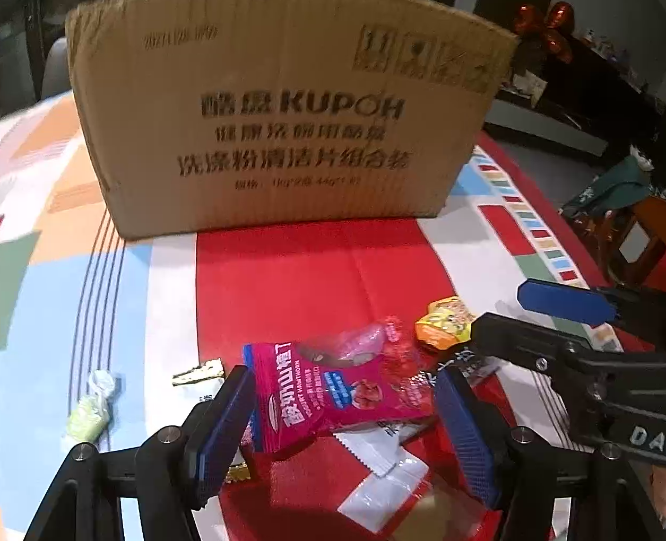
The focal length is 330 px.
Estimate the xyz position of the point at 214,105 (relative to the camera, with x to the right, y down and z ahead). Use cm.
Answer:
(-5.7, -7.9, 13.4)

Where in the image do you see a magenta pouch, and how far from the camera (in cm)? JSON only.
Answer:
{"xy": [328, 393], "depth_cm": 12.2}

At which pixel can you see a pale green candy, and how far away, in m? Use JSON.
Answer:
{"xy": [89, 411], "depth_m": 0.111}

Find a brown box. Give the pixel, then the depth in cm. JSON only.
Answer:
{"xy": [286, 106], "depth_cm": 14.5}

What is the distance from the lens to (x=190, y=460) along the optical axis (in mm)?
66

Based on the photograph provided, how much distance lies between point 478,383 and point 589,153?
11.624 ft

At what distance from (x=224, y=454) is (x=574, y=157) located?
3618 millimetres

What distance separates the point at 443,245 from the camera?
227mm

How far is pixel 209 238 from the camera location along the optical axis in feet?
0.656

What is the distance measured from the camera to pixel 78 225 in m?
0.192

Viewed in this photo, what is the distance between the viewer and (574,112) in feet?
7.043

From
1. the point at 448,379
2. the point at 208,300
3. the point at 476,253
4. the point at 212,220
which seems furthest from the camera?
the point at 476,253

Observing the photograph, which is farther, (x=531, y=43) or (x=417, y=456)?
(x=531, y=43)

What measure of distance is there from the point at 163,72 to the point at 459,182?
263mm

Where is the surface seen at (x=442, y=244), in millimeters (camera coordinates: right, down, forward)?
(79, -19, 227)

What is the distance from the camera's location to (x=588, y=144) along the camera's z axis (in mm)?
2237

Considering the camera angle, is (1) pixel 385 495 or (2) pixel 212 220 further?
(2) pixel 212 220

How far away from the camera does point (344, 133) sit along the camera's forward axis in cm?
16.6

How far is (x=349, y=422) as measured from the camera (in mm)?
121

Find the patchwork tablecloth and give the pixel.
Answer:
(5, 271)

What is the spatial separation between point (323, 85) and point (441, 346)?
142mm
